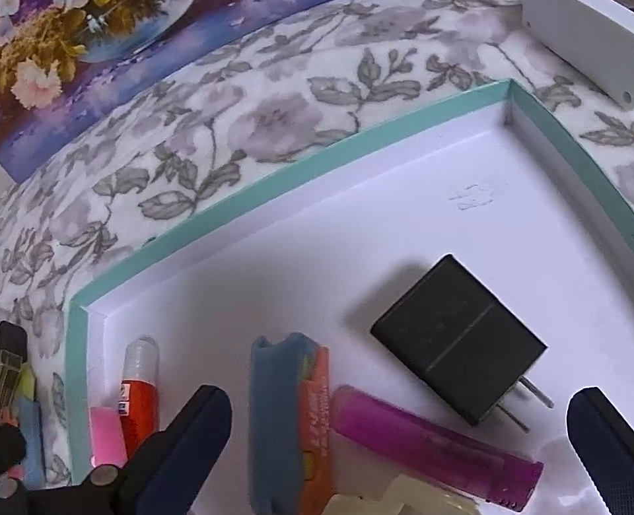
Estimate the real-world distance between the point at (470, 240) and the point at (373, 65). Approx. 16.0 cm.
The point at (373, 65) and the point at (441, 284): which is further from the camera? The point at (373, 65).
If I'm looking through this camera, how far away is the point at (160, 411)? Approx. 19.7 cm.
Which is nearer in depth, the point at (610, 433) or the point at (609, 18)? The point at (610, 433).
